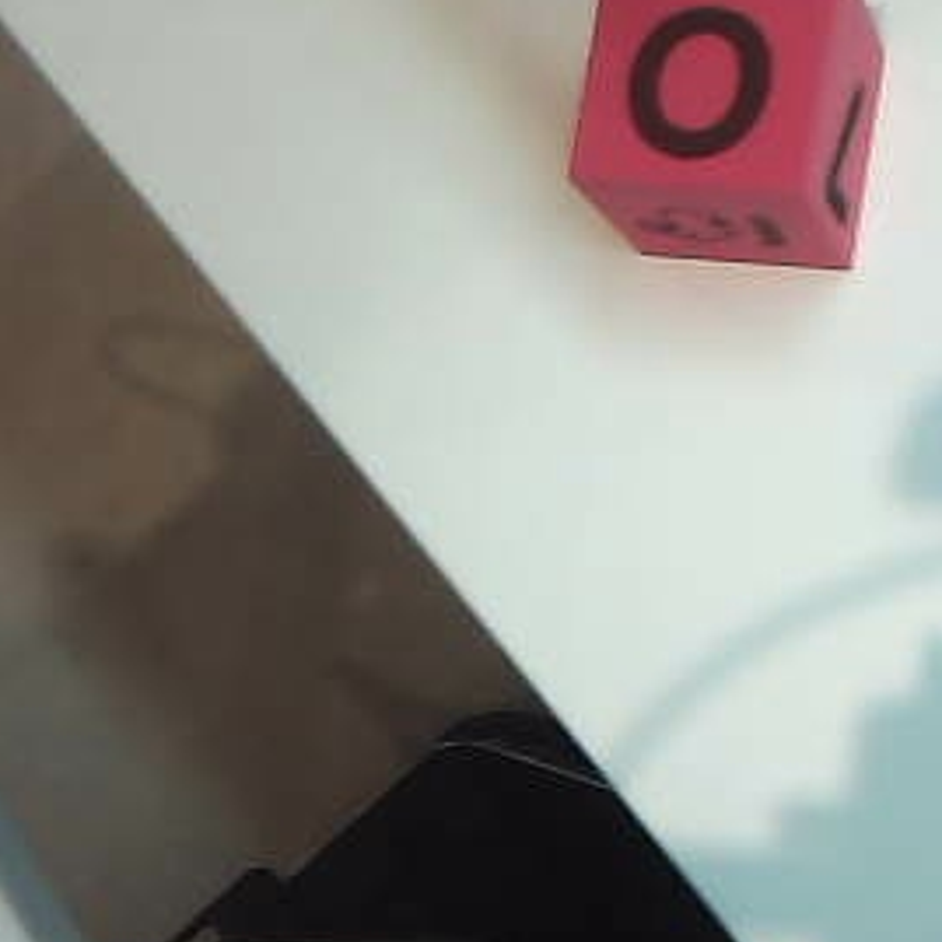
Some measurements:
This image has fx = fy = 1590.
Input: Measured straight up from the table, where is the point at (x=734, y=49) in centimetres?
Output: 5.0
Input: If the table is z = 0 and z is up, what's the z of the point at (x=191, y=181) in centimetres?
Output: 0.0
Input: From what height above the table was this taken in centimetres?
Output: 33.8
